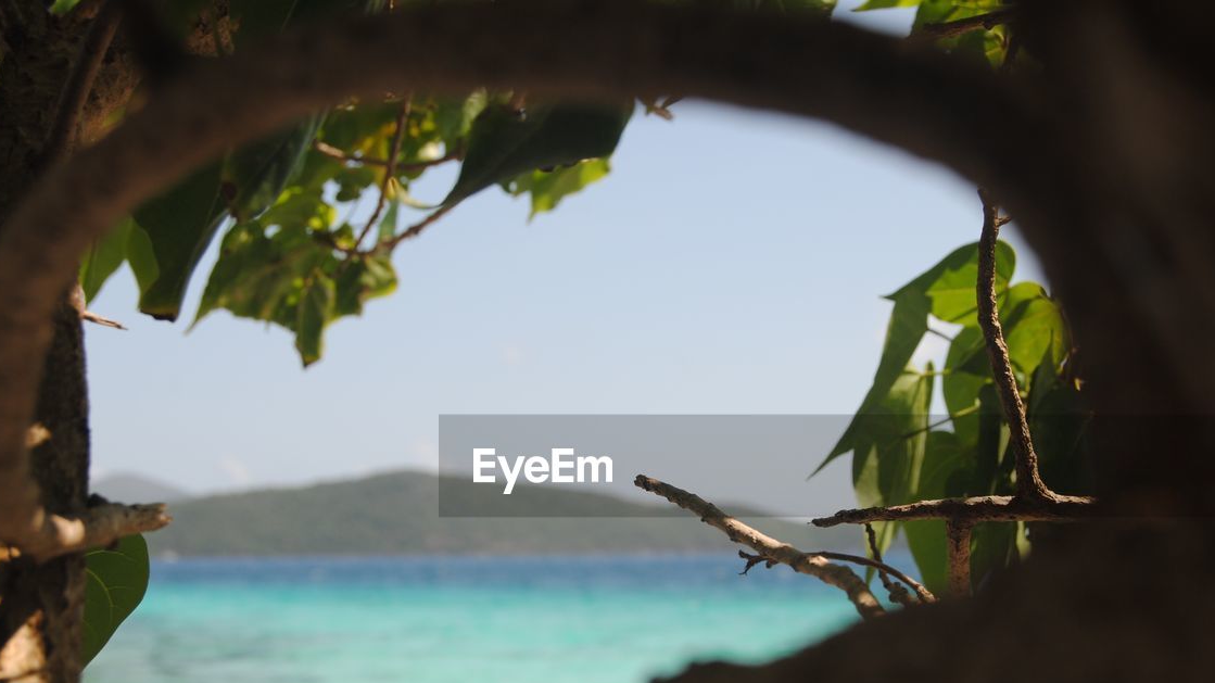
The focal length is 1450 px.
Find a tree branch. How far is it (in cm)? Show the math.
Pixel: (1000, 357)
Endpoints: (981, 193), (1028, 496)
Size in the image = √((1028 − 981)² + (496 − 193)²) = 307 px
True size ≈ 23.0 cm
Depth = focal length × true size / size in the image = 1450 × 23.0 / 307 = 108.6 cm
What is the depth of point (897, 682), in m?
0.67
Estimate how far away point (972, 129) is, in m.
0.67
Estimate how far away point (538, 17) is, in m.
0.69
